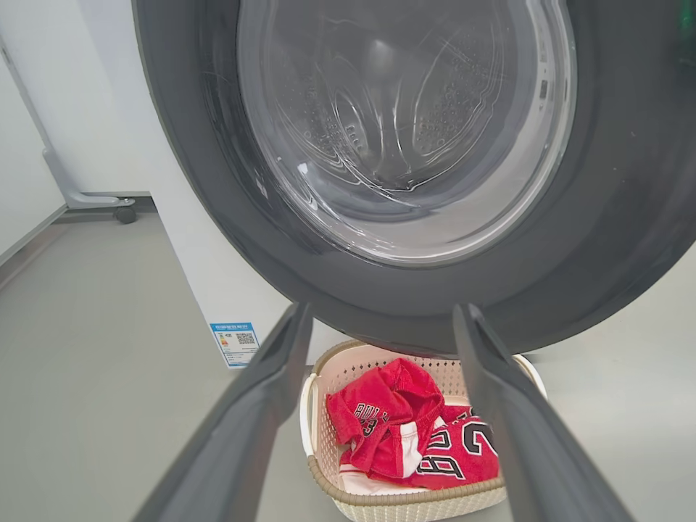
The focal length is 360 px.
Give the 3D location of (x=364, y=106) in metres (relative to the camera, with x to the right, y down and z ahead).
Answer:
(0.018, -0.172, 0.395)

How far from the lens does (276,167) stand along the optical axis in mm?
407

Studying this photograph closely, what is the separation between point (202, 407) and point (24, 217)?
676mm

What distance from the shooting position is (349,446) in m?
0.46

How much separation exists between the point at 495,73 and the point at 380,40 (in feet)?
0.40

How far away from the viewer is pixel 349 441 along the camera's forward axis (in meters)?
0.46

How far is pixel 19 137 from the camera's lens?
0.83 m

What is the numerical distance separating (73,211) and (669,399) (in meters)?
1.39

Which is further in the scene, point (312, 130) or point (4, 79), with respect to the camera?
point (4, 79)

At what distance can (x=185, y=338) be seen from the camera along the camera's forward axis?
27.20 inches

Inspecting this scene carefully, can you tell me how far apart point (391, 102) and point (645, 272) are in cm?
29.6

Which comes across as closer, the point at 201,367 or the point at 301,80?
the point at 301,80

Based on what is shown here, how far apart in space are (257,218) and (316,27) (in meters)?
0.20

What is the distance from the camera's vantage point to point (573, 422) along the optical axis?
49.4cm

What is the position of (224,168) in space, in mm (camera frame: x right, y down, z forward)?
(-124, -93, 373)

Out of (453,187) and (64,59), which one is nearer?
(453,187)

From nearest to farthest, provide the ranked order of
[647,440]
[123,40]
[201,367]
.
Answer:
[123,40], [647,440], [201,367]

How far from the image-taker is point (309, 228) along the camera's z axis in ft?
1.37

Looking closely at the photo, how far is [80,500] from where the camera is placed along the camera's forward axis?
48.0 centimetres

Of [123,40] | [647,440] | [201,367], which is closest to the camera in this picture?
[123,40]

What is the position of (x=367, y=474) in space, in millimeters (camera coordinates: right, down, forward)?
(24, 262, 438)

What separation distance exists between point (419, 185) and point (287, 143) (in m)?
0.16

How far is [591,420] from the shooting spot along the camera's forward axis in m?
0.49
